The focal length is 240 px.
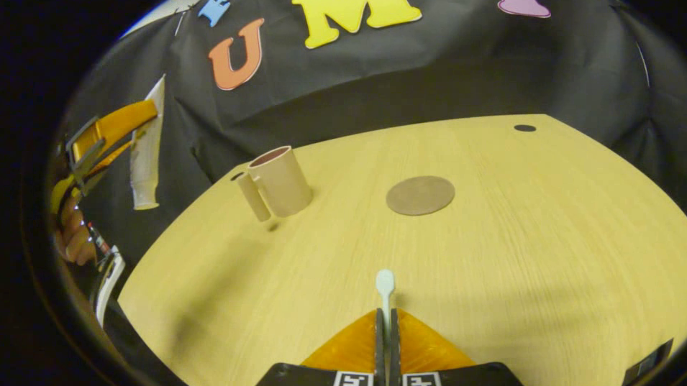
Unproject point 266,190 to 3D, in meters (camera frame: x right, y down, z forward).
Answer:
(-0.120, -0.005, 0.345)

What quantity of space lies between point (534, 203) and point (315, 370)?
299mm

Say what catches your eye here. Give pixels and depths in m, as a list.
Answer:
- desktop (519,246): 0.176 m
- toothbrush (385,283): 0.138 m
- bare coaster (421,195): 0.310 m
- cup (280,179): 0.342 m

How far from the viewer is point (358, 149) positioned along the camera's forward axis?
0.572 meters

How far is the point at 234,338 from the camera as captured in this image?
0.614 ft

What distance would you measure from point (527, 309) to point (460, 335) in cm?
6.2

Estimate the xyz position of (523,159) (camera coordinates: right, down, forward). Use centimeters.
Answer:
(30.3, -7.5, 30.6)

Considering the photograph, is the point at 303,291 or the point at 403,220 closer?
the point at 303,291

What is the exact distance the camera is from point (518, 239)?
0.182 metres

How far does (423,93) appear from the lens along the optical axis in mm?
569

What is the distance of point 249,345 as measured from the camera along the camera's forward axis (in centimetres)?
17.6

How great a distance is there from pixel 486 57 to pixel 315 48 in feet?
1.647

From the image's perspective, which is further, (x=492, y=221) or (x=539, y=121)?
(x=539, y=121)

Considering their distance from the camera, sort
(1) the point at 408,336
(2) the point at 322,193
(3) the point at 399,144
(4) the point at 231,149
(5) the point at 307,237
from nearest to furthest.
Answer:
1. (1) the point at 408,336
2. (5) the point at 307,237
3. (2) the point at 322,193
4. (3) the point at 399,144
5. (4) the point at 231,149

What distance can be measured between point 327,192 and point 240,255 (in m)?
0.193

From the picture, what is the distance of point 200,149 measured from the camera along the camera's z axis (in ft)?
3.140

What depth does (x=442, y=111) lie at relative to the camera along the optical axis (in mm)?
580

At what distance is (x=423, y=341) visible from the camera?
0.288 feet
